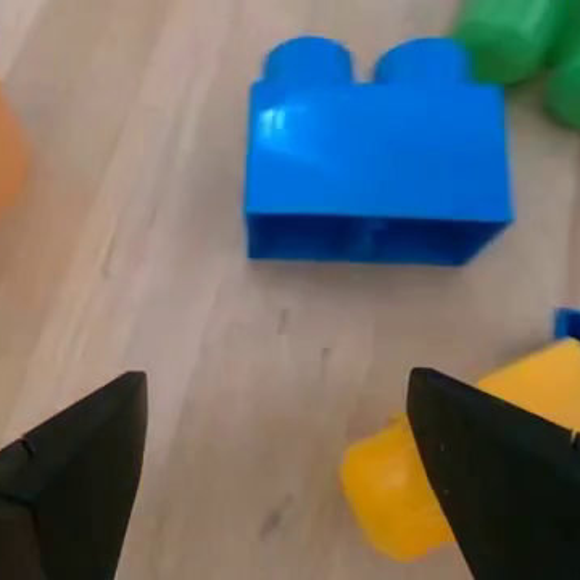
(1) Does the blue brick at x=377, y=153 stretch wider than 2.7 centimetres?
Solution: yep
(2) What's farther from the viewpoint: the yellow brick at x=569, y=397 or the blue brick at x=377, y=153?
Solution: the blue brick
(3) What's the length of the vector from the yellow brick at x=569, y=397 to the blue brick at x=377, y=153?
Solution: 7.2 centimetres
